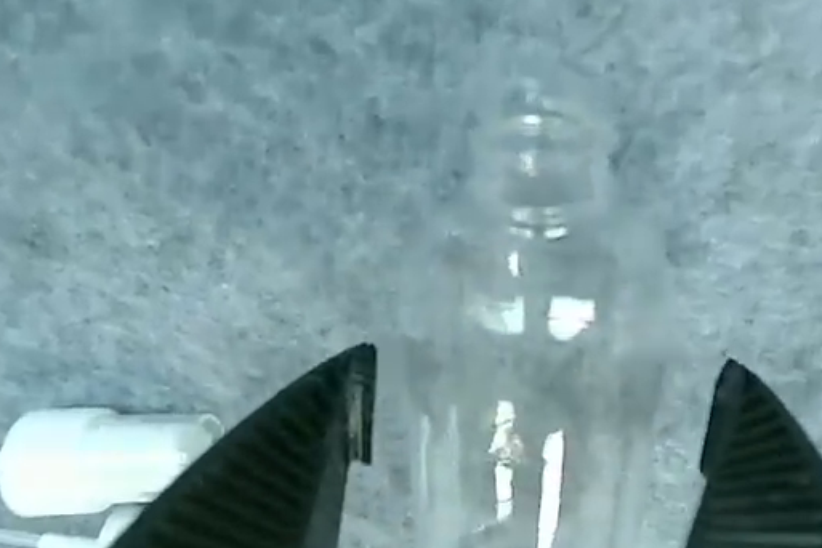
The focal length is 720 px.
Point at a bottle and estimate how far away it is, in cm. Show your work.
Position in the image: (535, 367)
Endpoints: (411, 346), (667, 346)
Apparent size = 667 - 411 = 256 px
Actual size ≈ 5.0 cm
Depth = focal length × actual size / apparent size = 720 × 5.0 / 256 = 14.1 cm
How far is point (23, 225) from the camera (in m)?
0.140
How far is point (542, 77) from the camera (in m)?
0.113
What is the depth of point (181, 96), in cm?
12.2
